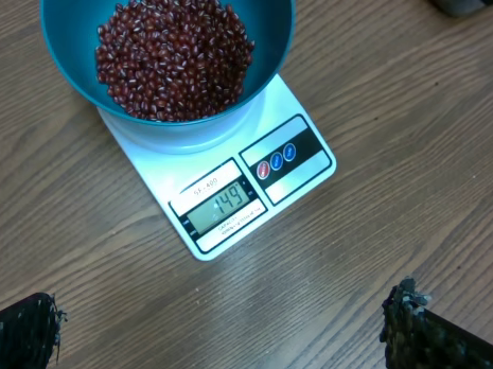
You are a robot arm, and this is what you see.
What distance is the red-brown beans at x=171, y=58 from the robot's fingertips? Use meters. My estimate: 0.219 m.
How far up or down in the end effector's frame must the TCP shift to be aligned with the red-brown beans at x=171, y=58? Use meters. Move the gripper 0.048 m up.
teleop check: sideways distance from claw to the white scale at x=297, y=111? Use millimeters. Roughly 64 mm right.
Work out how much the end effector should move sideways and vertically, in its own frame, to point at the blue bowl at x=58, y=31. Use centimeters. The gripper should go 11.1 cm left and 6.8 cm up.
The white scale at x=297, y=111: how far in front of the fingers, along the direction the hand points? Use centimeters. 23.5 cm or so.
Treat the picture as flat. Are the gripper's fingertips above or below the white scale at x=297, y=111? The gripper's fingertips appear below the white scale at x=297, y=111 in the picture.
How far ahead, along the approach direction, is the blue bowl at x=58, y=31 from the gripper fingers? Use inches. 7.1 in.
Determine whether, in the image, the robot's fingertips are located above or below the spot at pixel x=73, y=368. In the image, the robot's fingertips are above the spot at pixel x=73, y=368.
